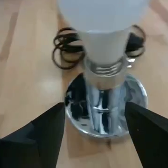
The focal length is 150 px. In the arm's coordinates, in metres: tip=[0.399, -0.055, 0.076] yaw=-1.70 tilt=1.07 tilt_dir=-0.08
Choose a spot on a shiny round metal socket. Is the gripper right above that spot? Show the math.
Shiny round metal socket: at (100, 107)
Where the gripper would land: (102, 145)
Error right in the image ≈ 0.001 m
Error up in the image ≈ 0.031 m
Image right, in the arm's axes = (cos(yaw), sin(yaw)) = (cos(-1.70), sin(-1.70)) = (-0.129, -0.992)
Image up, in the arm's axes = (-sin(yaw), cos(yaw)) = (0.992, -0.129)
Move = error right × image right + error up × image up = 0.001 × (-0.129, -0.992) + 0.031 × (0.992, -0.129) = (0.031, -0.005) m
Target = tip + move = (0.399, -0.055) + (0.031, -0.005) = (0.430, -0.060) m
Distance to move = √(0.031² + (-0.005)²) = 0.031 m
Lined up (within 0.02 m)? 0.031 ≥ 0.02, so no
